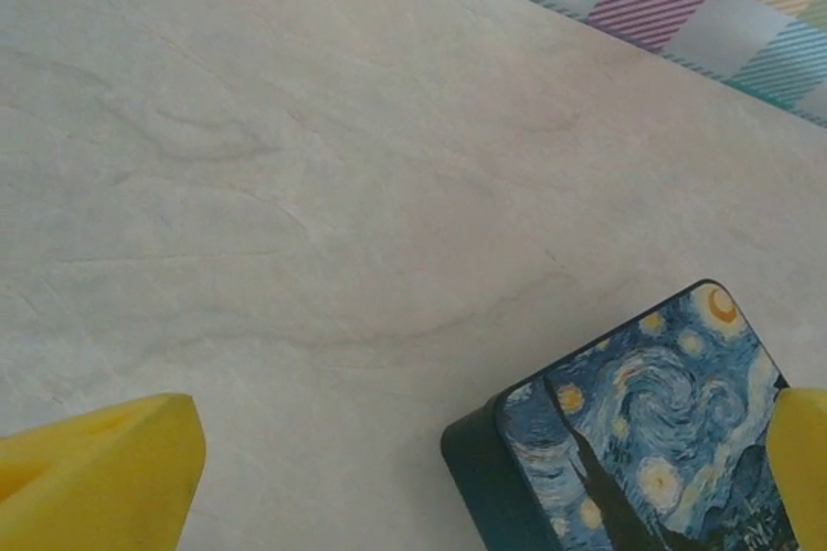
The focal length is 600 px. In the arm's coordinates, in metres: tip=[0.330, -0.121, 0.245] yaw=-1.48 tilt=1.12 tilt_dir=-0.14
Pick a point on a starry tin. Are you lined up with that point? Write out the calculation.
Starry tin: pixel (626, 454)
Going straight down, the gripper lands at: (265, 546)
Offset right in the image ≈ 0.140 m
Offset up in the image ≈ 0.034 m
Image right, in the arm's axes = (cos(yaw), sin(yaw)) = (cos(-1.48), sin(-1.48)) = (0.091, -0.996)
Image up, in the arm's axes = (-sin(yaw), cos(yaw)) = (0.996, 0.091)
Move = offset right × image right + offset up × image up = 0.140 × (0.091, -0.996) + 0.034 × (0.996, 0.091) = (0.047, -0.136) m
New position = tip + move = (0.330, -0.121) + (0.047, -0.136) = (0.377, -0.257) m
Distance to move = √(0.047² + (-0.136)²) = 0.144 m
Lined up (within 0.02 m)? 0.144 ≥ 0.02, so no
